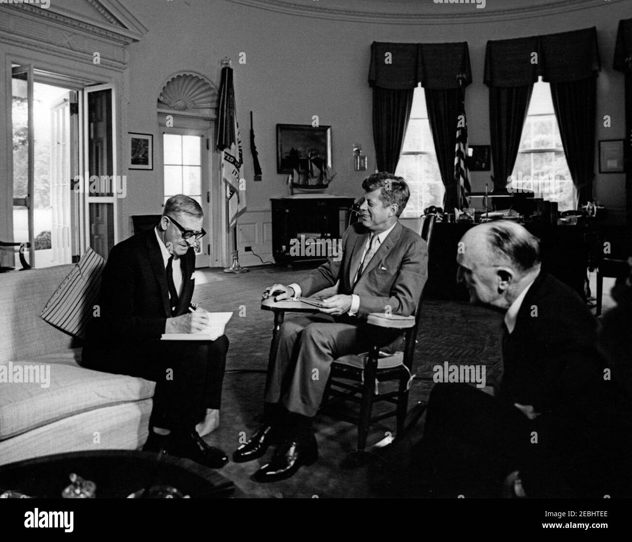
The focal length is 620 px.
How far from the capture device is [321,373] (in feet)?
9.15

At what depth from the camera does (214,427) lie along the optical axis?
126 inches

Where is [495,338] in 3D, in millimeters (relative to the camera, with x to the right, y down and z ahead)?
(1536, 577, 5344)

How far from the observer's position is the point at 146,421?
9.30 feet

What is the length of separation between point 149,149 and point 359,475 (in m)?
6.89

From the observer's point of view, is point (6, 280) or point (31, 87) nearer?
point (6, 280)

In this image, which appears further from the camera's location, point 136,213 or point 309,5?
point 309,5

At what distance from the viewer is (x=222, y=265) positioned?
10062 millimetres

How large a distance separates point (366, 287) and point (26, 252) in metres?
5.03

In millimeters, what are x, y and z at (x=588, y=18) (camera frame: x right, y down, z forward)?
(4215, -3899, 9641)

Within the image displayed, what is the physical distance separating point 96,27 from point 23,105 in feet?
5.28

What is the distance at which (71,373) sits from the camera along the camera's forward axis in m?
2.75

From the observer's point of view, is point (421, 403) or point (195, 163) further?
point (195, 163)

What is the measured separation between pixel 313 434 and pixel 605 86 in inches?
345

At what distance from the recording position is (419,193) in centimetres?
1097

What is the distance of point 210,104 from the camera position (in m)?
9.57

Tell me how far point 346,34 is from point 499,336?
23.1ft

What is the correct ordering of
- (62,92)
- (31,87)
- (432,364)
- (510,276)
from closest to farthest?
(510,276), (432,364), (31,87), (62,92)

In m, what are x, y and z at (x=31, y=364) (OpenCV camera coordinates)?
(-1.28, 0.42, 2.81)

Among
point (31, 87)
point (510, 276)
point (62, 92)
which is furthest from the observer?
point (62, 92)

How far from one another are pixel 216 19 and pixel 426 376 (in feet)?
23.8

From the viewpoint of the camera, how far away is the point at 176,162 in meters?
9.48

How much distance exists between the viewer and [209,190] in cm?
990
